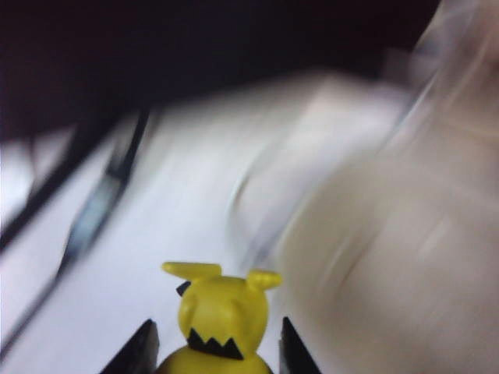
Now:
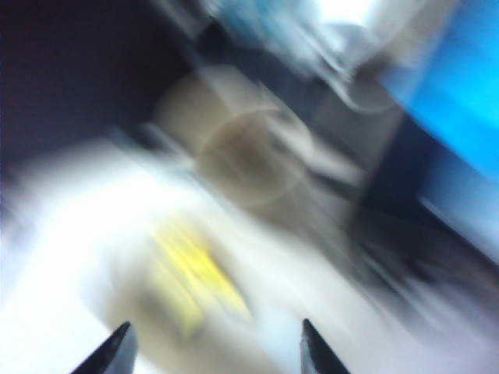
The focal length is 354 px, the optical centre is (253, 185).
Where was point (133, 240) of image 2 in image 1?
[260, 196]
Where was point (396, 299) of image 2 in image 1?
out of view
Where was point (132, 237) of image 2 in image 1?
[258, 192]
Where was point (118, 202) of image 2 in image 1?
[237, 150]
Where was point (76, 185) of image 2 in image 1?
[181, 126]
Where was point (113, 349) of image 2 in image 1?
on the gripper
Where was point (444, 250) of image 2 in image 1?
out of view
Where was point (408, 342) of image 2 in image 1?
out of view
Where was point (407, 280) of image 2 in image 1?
out of view
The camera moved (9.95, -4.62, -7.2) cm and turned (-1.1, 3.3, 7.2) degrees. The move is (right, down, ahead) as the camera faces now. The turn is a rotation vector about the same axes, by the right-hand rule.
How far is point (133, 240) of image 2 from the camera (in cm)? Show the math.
Match in image 1: (260, 196)
Lens distortion: small
Corrected for the turn = (260, 196) rotated by (1.1, -3.3, -7.2) degrees = (241, 190)
Shift in x = 241 - 133 = 108 px
Pixels from centre = 241 - 253 = -12 px
Depth = (focal length × move right - pixels from centre × move ahead) / shift = (354 × 9.95 - (-12) × (-7.2)) / 108 = (3522.3 - 86.4) / 108 = 3435.9 / 108 = 31.8 cm
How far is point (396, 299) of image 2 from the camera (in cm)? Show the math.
Match in image 1: out of view, so can't triangulate
Depth by eye ≈ 23.5 cm
